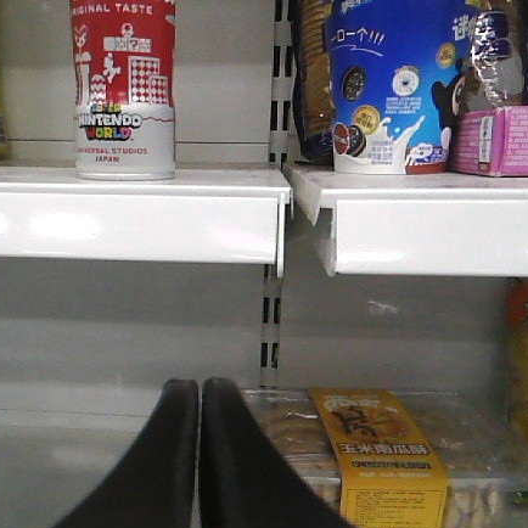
To be level with the yellow label seen at 394,479, the gripper must still advance 234 mm.
Taken left-right from the claw, the yellow label seen at 394,479 is located 134 mm right.
According to the wrist camera, the yellow label seen at 394,479 sits relative to the claw's center line at 212 mm down.
